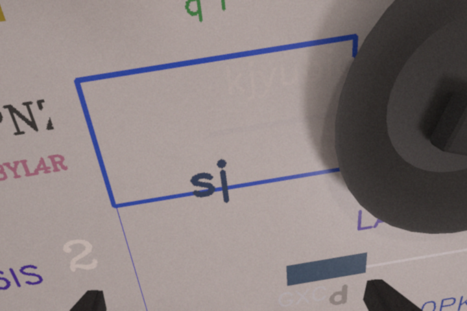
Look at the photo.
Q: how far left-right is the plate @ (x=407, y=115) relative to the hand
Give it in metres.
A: I'd say 0.125 metres to the right.
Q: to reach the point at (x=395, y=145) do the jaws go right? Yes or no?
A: yes
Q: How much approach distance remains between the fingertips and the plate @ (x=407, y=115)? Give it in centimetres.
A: 12.5 centimetres.
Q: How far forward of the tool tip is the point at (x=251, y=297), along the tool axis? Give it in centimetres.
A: It's 12.2 centimetres.
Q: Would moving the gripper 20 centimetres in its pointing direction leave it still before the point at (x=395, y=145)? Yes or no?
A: no
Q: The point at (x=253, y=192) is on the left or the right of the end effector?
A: Right, judging by the image.
